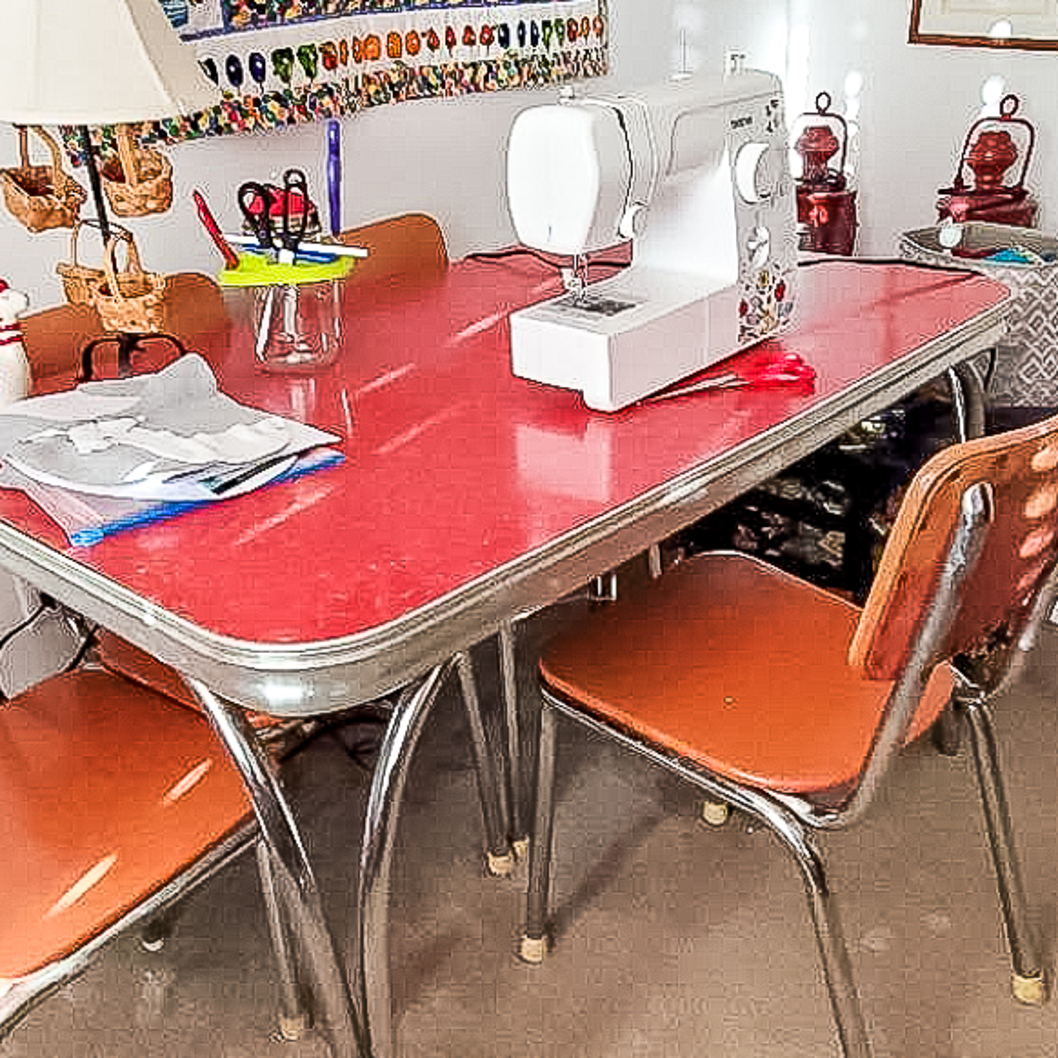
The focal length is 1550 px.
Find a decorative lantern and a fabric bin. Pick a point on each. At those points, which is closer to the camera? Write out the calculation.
Decorative lantern: pixel (824, 182), depth ≈ 278.1 cm
Fabric bin: pixel (1029, 308), depth ≈ 239.9 cm
Comparison: 239.9 < 278.1
Closer: fabric bin
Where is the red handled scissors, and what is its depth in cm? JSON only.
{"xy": [748, 377], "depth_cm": 162.3}
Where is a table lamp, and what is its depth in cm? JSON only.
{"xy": [71, 66], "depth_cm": 154.9}
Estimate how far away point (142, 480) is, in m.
1.433
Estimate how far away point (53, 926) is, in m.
1.420
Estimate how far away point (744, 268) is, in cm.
164.2
